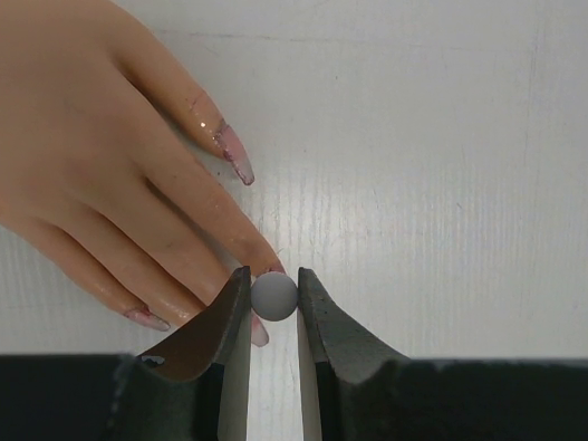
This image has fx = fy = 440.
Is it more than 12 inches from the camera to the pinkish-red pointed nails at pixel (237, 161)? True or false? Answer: false
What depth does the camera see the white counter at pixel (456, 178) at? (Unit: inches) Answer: 8.4 inches
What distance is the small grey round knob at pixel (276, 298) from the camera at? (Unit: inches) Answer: 5.1 inches
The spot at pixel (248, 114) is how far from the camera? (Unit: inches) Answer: 7.3 inches
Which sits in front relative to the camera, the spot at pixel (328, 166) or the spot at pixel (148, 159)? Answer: the spot at pixel (148, 159)
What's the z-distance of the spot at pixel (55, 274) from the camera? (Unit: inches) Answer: 6.8 inches
